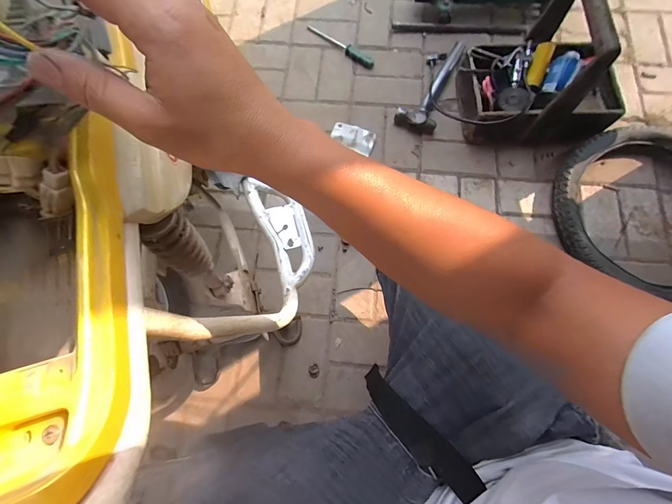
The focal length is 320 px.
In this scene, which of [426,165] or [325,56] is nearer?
[426,165]

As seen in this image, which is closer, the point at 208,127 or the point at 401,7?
the point at 208,127

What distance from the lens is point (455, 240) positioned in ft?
0.728

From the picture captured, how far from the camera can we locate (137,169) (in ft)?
0.836

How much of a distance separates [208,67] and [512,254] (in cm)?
22.1

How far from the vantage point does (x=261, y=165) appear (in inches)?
7.55

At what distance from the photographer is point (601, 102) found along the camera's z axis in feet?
2.515

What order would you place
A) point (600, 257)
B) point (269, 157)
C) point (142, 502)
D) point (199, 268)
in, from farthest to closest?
1. point (600, 257)
2. point (142, 502)
3. point (199, 268)
4. point (269, 157)

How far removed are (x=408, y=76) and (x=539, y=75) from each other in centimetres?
31.7

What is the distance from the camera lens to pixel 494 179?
804 millimetres

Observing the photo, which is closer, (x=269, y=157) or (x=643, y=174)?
(x=269, y=157)

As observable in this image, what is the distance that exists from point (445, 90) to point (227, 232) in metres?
0.733

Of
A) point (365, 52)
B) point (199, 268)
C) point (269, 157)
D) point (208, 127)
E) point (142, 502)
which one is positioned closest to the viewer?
point (208, 127)

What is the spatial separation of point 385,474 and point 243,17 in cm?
118.1

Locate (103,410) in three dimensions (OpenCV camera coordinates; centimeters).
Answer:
(-12.8, 8.7, 17.5)

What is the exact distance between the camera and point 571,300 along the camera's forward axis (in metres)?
0.209

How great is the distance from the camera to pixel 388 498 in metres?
0.356

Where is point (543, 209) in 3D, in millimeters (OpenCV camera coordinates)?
(513, -105, 785)

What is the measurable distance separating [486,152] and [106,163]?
82.4 centimetres

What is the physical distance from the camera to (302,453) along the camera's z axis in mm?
428

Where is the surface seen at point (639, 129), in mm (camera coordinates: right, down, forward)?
(733, -295, 766)

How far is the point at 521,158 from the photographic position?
800 mm

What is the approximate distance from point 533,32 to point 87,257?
1017 mm
